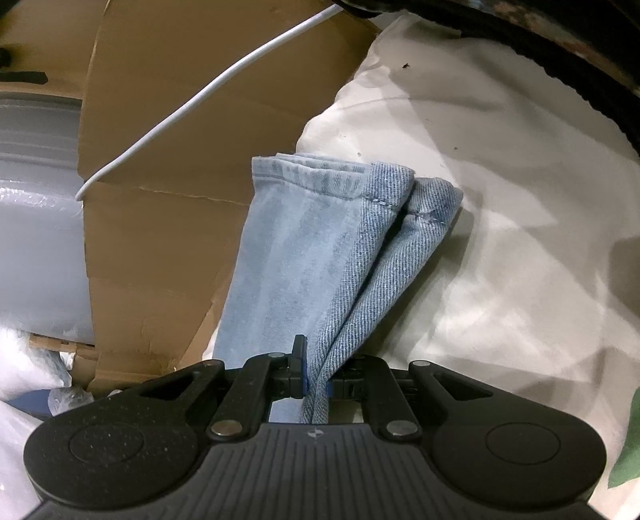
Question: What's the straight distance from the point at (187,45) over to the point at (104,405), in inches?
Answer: 9.0 inches

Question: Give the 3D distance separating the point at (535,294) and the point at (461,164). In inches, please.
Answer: 2.4 inches

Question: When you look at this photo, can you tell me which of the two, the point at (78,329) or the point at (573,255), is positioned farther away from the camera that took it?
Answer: The point at (78,329)

